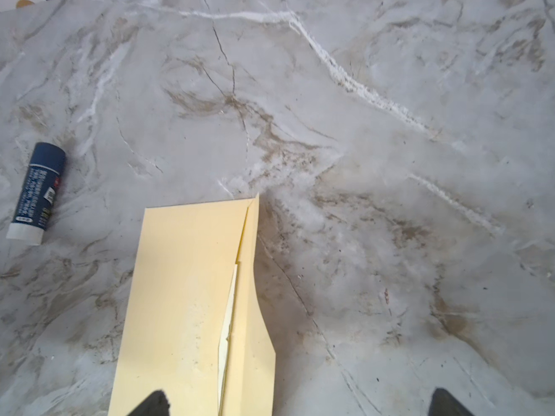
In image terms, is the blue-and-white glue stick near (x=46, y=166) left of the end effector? Yes
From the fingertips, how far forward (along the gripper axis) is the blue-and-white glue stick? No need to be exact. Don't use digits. Two hundred thirty-three millimetres
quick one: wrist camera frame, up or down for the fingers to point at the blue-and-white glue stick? Up
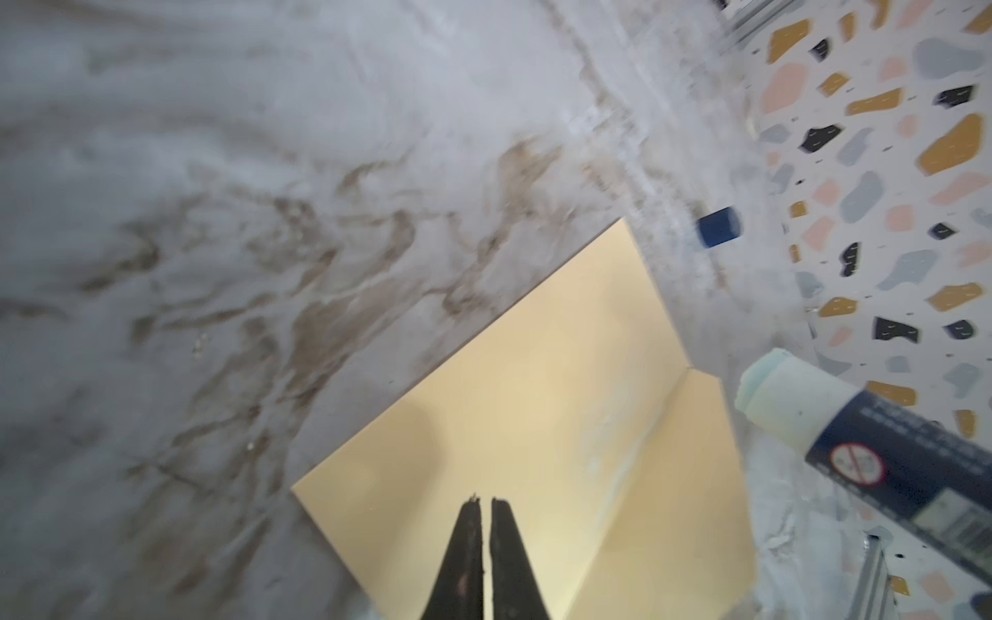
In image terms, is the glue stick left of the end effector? No
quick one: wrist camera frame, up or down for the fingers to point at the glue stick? Up
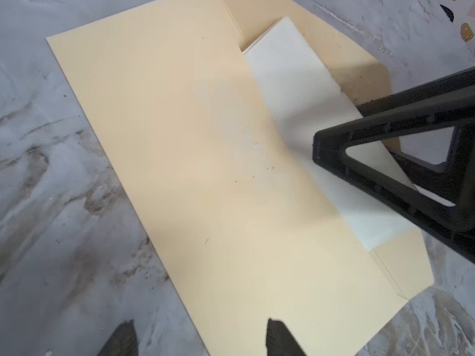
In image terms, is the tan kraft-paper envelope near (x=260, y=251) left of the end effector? No
